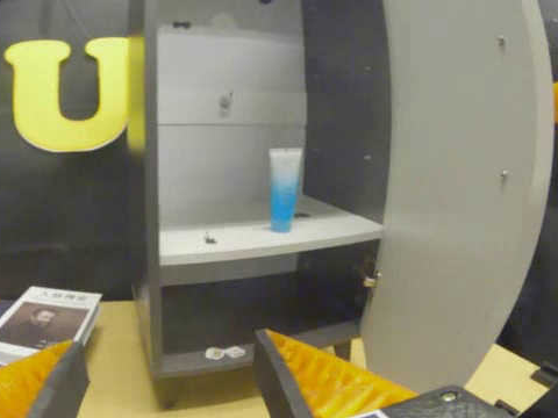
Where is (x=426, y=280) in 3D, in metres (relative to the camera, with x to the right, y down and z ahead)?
(0.201, 0.109, 0.464)

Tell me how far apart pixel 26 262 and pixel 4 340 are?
35.0 centimetres

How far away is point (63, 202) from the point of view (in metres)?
0.725

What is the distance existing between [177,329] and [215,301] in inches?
4.63

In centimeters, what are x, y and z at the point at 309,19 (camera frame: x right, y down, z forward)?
(8.7, -42.0, 65.8)

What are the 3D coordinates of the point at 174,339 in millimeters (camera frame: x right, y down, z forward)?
(-142, 228, 517)

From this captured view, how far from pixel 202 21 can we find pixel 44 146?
455mm

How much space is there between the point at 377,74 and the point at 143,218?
411mm

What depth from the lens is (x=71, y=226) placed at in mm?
746

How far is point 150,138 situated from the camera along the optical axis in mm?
352

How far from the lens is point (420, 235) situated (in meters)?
0.475

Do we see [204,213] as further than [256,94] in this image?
No

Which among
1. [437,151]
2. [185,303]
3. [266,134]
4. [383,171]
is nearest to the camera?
[437,151]

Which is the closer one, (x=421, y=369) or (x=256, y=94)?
(x=421, y=369)

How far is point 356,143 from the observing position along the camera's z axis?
1.983 feet

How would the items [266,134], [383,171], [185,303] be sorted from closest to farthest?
1. [383,171]
2. [185,303]
3. [266,134]

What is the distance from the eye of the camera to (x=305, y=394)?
11.0 centimetres

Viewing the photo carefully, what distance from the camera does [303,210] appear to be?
25.65 inches

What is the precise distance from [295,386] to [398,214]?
17.11 inches

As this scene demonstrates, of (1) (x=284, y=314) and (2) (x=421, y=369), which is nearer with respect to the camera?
(2) (x=421, y=369)

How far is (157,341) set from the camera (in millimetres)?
431

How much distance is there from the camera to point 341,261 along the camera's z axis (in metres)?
0.652

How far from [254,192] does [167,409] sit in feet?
1.567
